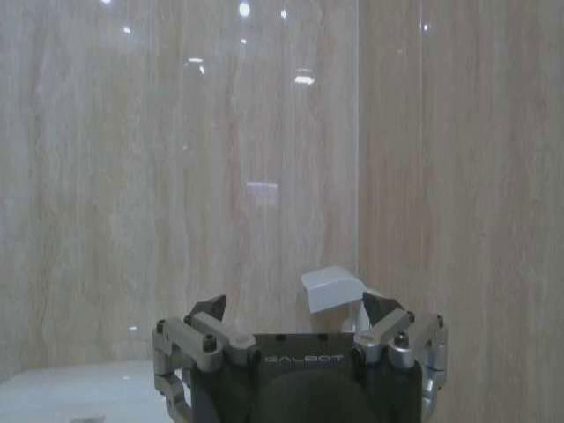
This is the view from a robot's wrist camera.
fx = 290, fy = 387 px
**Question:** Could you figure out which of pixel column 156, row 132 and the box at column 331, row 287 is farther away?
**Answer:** Pixel column 156, row 132

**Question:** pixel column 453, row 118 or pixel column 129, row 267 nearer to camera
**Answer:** Pixel column 453, row 118

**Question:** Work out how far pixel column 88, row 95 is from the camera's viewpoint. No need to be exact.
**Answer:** ~59 centimetres

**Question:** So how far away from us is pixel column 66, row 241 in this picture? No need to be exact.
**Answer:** ~57 centimetres

